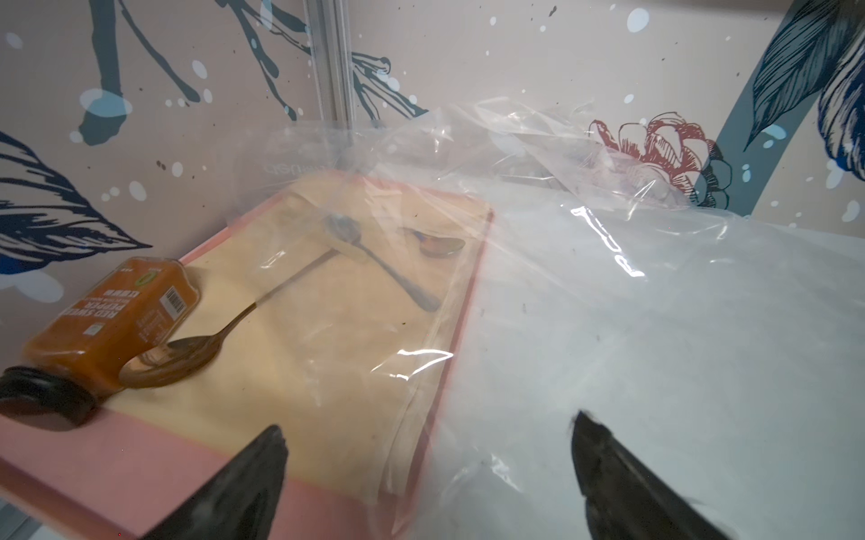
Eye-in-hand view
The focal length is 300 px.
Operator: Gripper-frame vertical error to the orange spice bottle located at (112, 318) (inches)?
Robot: down 1.2
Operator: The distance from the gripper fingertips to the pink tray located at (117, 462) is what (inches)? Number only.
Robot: 7.7
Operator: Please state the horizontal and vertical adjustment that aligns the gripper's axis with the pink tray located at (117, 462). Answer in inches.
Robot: left 6.8, then down 3.2
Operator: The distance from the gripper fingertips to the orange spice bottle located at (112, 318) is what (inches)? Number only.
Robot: 9.1
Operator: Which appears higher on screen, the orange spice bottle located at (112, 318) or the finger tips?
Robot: the orange spice bottle located at (112, 318)
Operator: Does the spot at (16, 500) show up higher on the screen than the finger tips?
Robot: no
